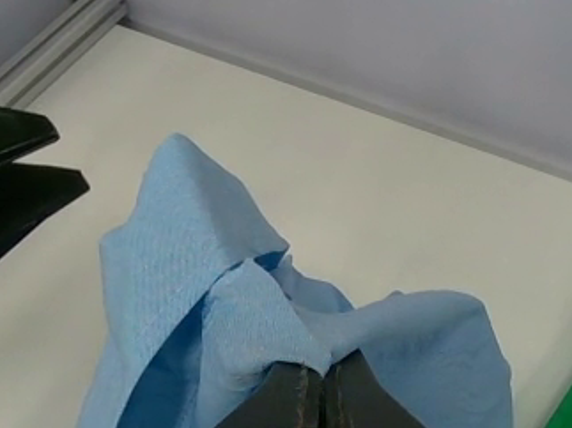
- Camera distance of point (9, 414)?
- 625 millimeters.
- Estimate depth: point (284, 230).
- 739 millimeters.
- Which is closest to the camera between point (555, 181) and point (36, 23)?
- Point (555, 181).
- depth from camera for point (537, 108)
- 746 millimeters.
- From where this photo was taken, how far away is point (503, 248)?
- 709 millimeters.
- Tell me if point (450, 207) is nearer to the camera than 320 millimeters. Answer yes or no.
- No.
